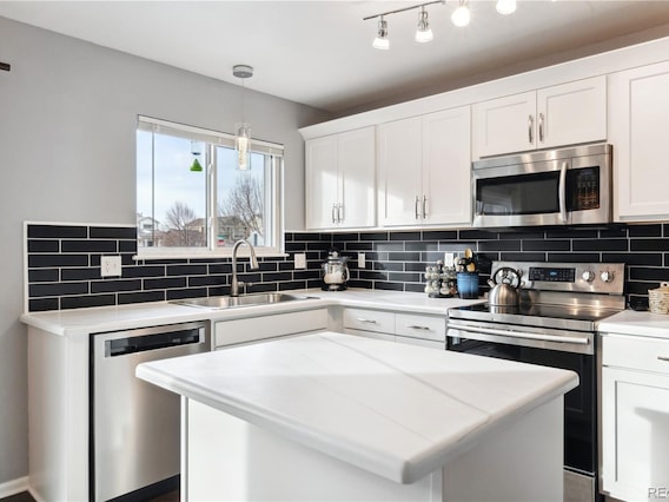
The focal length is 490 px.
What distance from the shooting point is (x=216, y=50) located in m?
2.78

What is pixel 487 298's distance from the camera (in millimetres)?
3045

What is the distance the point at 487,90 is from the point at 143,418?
2.50m

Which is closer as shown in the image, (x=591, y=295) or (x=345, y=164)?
(x=591, y=295)

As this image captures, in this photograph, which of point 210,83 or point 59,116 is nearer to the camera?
point 59,116

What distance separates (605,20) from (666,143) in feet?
2.34

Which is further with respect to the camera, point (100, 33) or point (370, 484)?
point (100, 33)

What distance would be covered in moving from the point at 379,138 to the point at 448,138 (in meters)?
0.54

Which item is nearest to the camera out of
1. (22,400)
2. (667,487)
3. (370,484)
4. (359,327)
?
(370,484)

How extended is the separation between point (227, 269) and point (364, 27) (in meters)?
1.78

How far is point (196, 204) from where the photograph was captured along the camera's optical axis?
3.25m

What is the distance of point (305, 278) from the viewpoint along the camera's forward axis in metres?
3.89

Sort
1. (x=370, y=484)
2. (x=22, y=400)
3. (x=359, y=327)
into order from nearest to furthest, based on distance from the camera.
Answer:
(x=370, y=484), (x=22, y=400), (x=359, y=327)

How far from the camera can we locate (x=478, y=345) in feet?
8.27

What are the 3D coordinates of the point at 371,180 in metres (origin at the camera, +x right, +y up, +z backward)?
(0.26, 0.49, -3.38)

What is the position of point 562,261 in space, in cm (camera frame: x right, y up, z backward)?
(135, -6, -283)

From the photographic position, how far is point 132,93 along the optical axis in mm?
2864

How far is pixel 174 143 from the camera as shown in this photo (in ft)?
10.3

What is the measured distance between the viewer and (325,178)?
3.68m

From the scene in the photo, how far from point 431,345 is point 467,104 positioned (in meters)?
1.44

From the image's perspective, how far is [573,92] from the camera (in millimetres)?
2476

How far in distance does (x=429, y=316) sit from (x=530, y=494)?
5.25ft

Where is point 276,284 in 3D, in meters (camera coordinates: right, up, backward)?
(-0.44, -0.25, -3.65)
